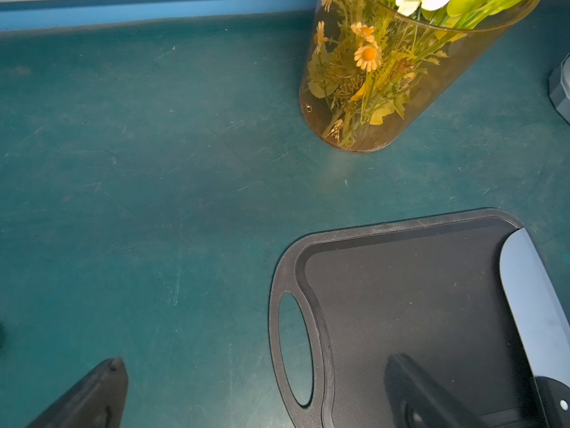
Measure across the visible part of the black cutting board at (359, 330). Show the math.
Actual size ≈ 25.4 cm
Edge pixels: (270, 339), (511, 317)
Apparent size = sqrt((511 - 270)^2 + (339 - 317)^2) = 242 px
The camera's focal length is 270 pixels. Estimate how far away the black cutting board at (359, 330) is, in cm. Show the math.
Distance from the camera = focal length * actual size / apparent size = 270 * 25.4 / 242 = 28.3 cm
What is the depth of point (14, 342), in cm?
25.3
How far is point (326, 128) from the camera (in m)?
0.31
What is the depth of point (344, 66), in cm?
23.8
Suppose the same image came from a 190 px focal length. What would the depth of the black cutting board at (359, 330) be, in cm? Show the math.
Distance from the camera = focal length * actual size / apparent size = 190 * 25.4 / 242 = 19.9 cm
